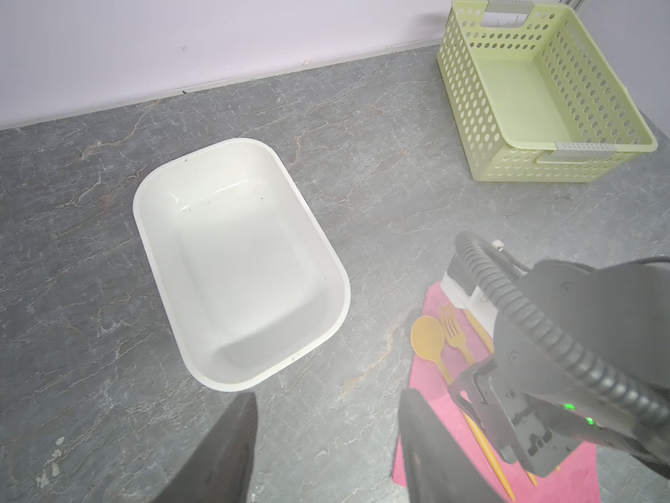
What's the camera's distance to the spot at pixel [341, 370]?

310mm

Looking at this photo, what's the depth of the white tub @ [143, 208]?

290mm

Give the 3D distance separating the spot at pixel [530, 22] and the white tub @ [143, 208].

657mm

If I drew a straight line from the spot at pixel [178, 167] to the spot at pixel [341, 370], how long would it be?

281mm

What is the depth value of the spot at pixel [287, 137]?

425mm

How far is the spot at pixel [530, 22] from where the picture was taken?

491mm

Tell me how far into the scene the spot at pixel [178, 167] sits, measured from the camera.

314mm

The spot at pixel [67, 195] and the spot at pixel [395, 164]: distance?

449mm

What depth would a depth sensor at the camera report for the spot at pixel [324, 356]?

314mm

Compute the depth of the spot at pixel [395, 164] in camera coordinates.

425mm

